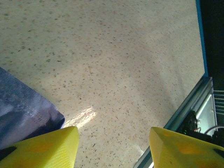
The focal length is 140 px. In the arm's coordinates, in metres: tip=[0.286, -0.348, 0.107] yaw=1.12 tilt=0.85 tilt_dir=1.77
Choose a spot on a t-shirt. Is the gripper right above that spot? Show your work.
T-shirt: at (24, 112)
Where the gripper would land: (62, 112)
Error right in the image: about -0.041 m
Error up in the image: about 0.006 m
Image right, in the arm's axes = (cos(yaw), sin(yaw)) = (cos(1.12), sin(1.12)) = (0.436, 0.900)
Image up, in the arm's axes = (-sin(yaw), cos(yaw)) = (-0.900, 0.436)
Move = error right * image right + error up * image up = -0.041 * (0.436, 0.900) + 0.006 * (-0.900, 0.436) = (-0.023, -0.034) m
New position = tip + move = (0.286, -0.348) + (-0.023, -0.034) = (0.263, -0.382) m
Length of the move = sqrt((-0.023)^2 + (-0.034)^2) = 0.041 m
Lined up (within 0.02 m)? 0.041 >= 0.02, so no
